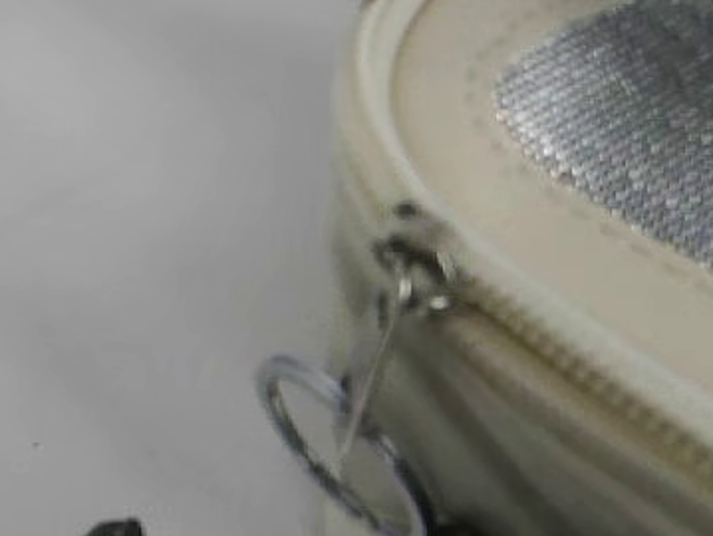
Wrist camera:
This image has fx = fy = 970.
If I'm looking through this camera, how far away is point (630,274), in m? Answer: Around 0.094 meters
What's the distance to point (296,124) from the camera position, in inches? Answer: Around 11.6 inches
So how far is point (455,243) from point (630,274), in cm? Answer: Around 1.6 centimeters
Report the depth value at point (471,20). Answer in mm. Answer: Around 116 millimeters
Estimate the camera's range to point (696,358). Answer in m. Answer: Around 0.089 meters
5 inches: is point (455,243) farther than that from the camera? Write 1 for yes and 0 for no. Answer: 0
